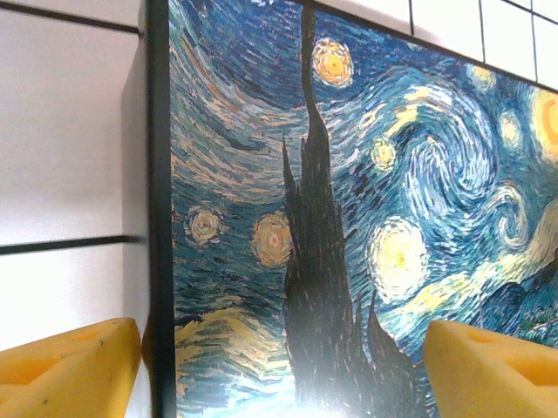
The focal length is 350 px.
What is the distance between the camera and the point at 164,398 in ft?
0.279

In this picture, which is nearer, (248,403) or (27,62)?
(248,403)

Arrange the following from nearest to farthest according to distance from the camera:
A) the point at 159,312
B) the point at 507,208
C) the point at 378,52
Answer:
the point at 159,312 → the point at 378,52 → the point at 507,208

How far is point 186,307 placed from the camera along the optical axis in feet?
0.288

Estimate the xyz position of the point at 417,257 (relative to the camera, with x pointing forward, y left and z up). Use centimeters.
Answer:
(13.2, -5.4, -1.8)

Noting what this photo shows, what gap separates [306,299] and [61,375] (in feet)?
0.214

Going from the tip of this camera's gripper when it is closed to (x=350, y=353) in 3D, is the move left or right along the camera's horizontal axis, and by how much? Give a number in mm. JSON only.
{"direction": "right", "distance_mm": 23}

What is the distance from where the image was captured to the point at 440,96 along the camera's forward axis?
0.143m

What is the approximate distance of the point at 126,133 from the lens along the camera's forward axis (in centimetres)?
16.2

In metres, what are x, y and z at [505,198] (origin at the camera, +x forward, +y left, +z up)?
(0.166, -0.111, 0.006)

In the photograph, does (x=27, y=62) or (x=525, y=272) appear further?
(x=525, y=272)

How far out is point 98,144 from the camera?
156mm

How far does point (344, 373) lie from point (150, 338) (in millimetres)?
63

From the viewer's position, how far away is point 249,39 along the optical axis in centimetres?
10.0

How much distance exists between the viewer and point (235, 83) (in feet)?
0.320

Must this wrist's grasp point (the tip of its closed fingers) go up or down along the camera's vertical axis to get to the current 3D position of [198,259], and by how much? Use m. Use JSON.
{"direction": "up", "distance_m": 0.021}

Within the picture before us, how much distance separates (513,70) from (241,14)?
36.1cm

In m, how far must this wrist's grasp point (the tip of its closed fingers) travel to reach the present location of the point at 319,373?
0.025

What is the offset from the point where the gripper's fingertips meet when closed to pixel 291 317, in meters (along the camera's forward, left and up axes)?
(0.010, -0.003, 0.002)

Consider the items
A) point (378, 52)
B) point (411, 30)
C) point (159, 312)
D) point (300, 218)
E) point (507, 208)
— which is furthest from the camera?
point (411, 30)

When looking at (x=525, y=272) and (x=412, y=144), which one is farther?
(x=525, y=272)

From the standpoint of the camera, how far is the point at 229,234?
95mm

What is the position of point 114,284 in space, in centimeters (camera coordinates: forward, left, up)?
(15.7, 7.5, -3.4)

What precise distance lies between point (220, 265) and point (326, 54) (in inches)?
3.02

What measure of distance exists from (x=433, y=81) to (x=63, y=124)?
0.159m

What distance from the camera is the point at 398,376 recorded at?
4.91 inches

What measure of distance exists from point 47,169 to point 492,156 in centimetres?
20.0
